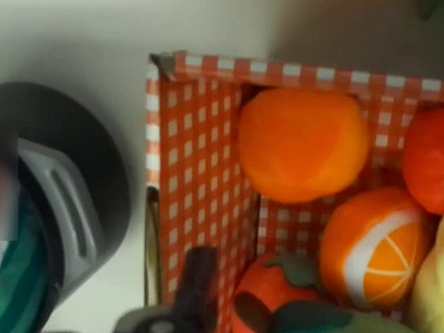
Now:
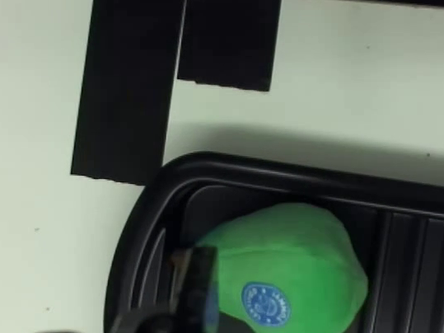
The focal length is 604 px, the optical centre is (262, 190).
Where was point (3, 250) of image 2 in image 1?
out of view
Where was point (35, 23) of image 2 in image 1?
out of view
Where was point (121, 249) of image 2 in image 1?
out of view
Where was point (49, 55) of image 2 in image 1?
out of view
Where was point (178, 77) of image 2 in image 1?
out of view
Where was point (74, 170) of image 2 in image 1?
out of view
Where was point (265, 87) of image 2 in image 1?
out of view
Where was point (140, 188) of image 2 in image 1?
out of view
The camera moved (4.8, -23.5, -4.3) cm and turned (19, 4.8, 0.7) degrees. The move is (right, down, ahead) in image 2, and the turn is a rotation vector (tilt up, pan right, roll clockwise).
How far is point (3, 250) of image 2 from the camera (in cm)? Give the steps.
Same point in image 1: out of view, so can't triangulate
Estimated depth ~ 33.5 cm
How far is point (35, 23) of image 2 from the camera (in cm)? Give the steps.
Same point in image 1: out of view, so can't triangulate
Estimated depth ~ 32.9 cm
